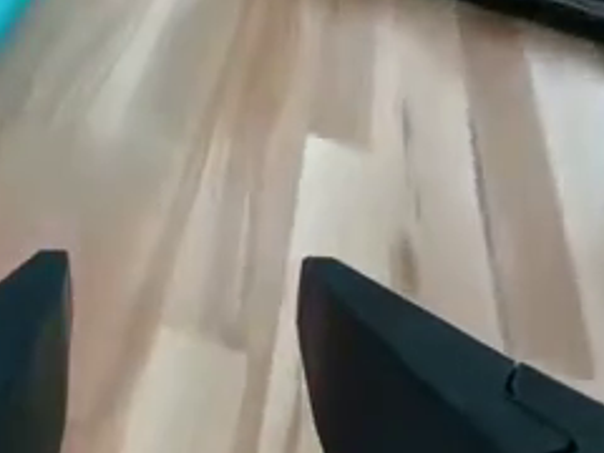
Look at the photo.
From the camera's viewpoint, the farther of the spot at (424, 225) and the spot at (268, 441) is the spot at (424, 225).
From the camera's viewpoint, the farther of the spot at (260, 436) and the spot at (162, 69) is the spot at (162, 69).
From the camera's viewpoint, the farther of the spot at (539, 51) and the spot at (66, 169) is the spot at (539, 51).
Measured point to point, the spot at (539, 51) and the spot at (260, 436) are 36.8 centimetres apart.
